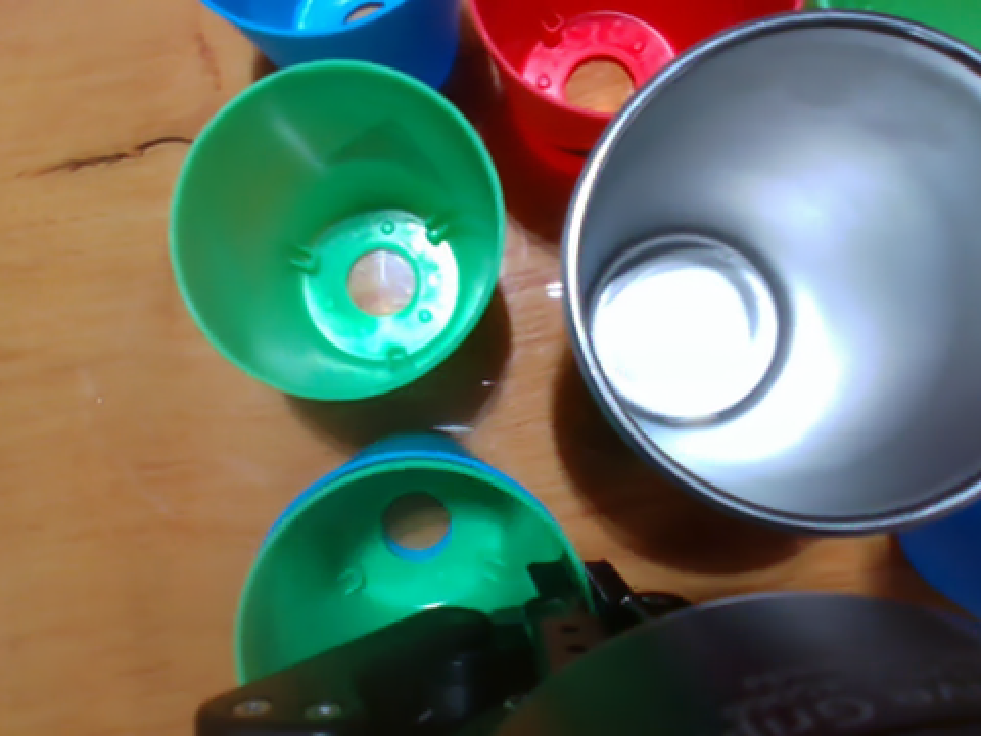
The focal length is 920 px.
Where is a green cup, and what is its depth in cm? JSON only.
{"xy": [338, 215], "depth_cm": 29.4}
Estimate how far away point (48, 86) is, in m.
0.310
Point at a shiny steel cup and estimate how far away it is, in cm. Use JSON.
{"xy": [810, 234], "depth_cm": 25.5}
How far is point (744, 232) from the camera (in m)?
0.281
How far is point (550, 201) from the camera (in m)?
0.298
